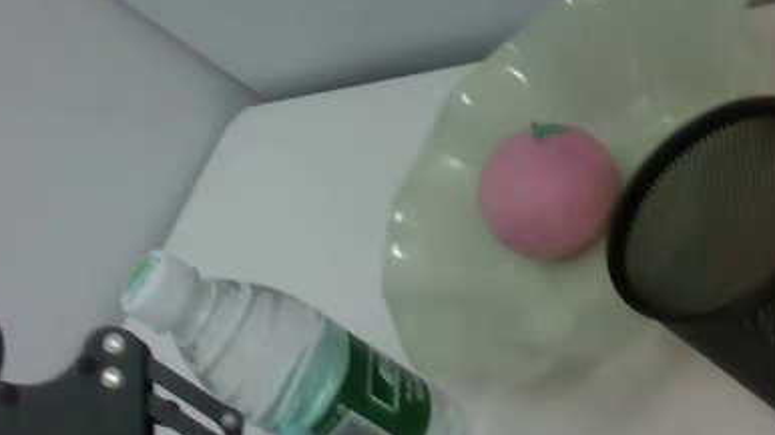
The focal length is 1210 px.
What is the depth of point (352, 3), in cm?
80.6
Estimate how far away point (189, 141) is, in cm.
103.0
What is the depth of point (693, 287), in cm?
42.3
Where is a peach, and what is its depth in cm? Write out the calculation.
Location: (545, 191)
Opposite edges: (548, 137), (548, 261)
Size in pixels = 261 − 137 = 124 px
Real size ≈ 5.9 cm
Depth = focal length × real size / size in pixels = 1210 × 5.9 / 124 = 57.6 cm
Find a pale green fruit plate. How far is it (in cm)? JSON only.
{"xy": [619, 51], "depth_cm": 60.0}
